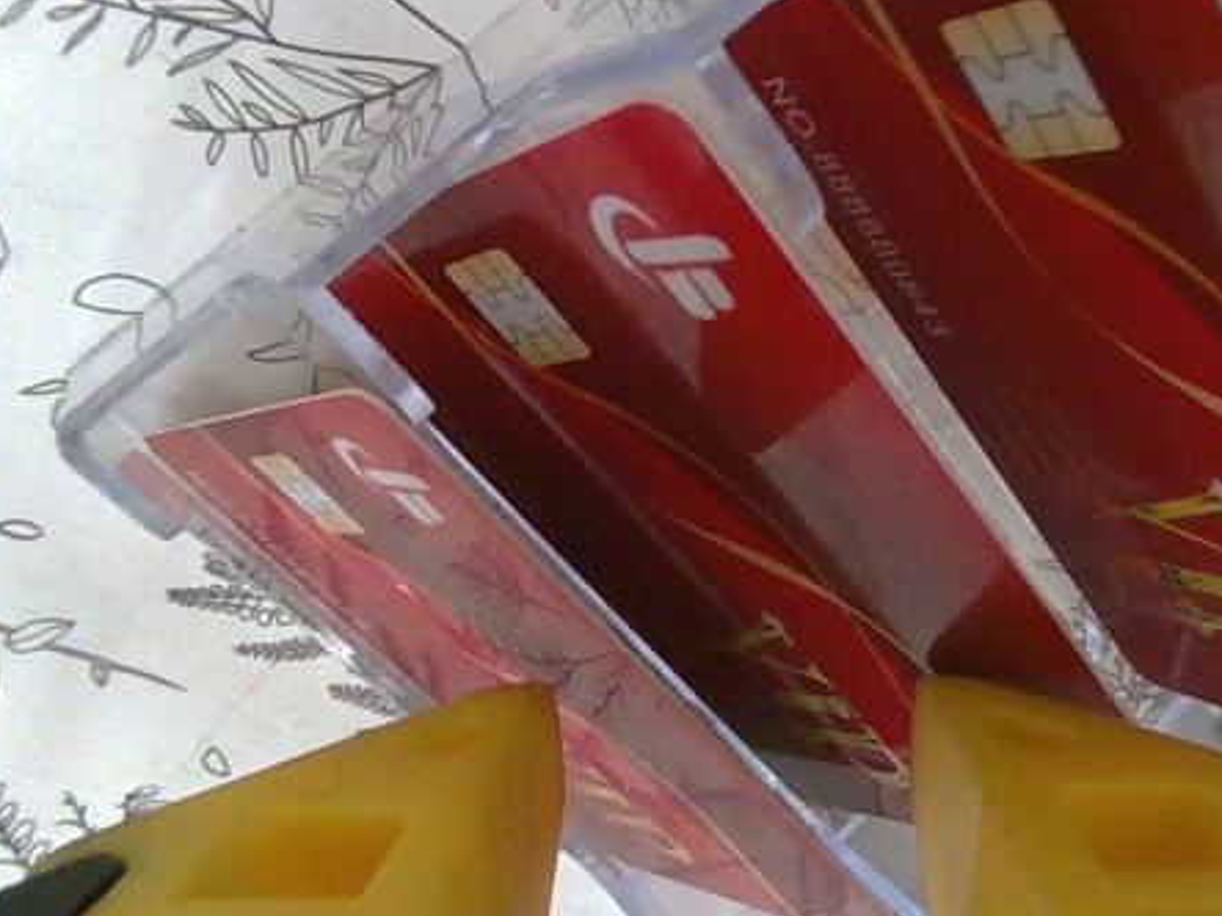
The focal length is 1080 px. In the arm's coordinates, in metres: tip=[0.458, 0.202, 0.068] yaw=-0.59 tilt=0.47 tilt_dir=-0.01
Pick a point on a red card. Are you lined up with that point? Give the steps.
Red card: pixel (1209, 153)
Where the gripper would land: (692, 672)
Error right in the picture ≈ 0.015 m
Error up in the picture ≈ 0.050 m
Picture right, in the arm's axes = (cos(yaw), sin(yaw)) = (cos(-0.59), sin(-0.59)) = (0.831, -0.556)
Picture up, in the arm's axes = (-sin(yaw), cos(yaw)) = (0.556, 0.831)
Move = error right × picture right + error up × picture up = 0.015 × (0.831, -0.556) + 0.050 × (0.556, 0.831) = (0.040, 0.033) m
New position = tip + move = (0.458, 0.202) + (0.040, 0.033) = (0.498, 0.235) m
Distance to move = √(0.040² + 0.033²) = 0.052 m
Lined up (within 0.02 m)? 0.052 ≥ 0.02, so no
